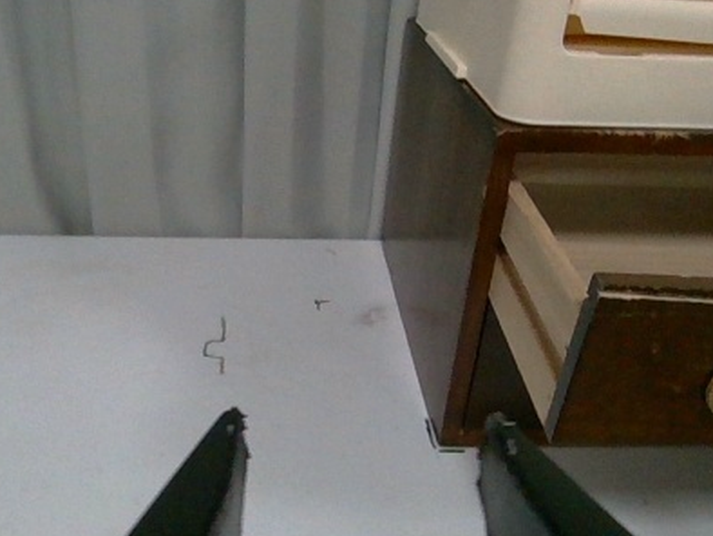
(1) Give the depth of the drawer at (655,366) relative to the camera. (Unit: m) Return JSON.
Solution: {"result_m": 0.272}
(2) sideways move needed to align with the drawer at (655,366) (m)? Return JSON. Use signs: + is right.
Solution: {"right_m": 0.132}
